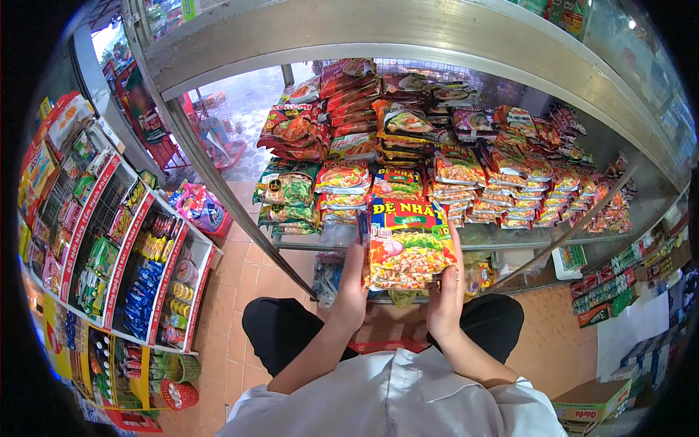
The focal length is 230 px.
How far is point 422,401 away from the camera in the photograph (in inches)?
9.72

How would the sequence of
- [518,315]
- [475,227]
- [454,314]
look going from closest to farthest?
1. [454,314]
2. [518,315]
3. [475,227]

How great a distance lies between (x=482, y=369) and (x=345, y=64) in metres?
0.767

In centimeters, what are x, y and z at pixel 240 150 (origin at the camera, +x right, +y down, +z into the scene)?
(-119.2, -65.0, 188.2)

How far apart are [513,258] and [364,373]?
101.8cm

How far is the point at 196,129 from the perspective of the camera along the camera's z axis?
137.9 centimetres

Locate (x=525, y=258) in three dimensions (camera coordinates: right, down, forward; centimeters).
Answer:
(88.9, 23.0, 98.2)

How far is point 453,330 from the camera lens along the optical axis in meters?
0.277

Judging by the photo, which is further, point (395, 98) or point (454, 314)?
point (395, 98)

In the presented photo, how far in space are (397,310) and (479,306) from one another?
494 millimetres

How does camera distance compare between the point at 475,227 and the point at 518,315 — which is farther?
the point at 475,227

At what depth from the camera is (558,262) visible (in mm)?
1106

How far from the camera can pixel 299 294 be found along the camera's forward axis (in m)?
1.139

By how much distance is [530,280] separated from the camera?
41.62 inches

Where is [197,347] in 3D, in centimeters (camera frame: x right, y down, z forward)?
(-109.1, 85.6, 97.6)

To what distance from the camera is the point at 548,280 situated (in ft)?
3.529

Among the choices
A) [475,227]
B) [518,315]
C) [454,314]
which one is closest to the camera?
[454,314]

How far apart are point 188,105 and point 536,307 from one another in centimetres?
313.6

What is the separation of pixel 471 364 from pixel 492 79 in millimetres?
1401

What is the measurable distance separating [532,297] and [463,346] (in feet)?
4.055

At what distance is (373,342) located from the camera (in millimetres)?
1041

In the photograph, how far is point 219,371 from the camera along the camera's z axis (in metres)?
0.879
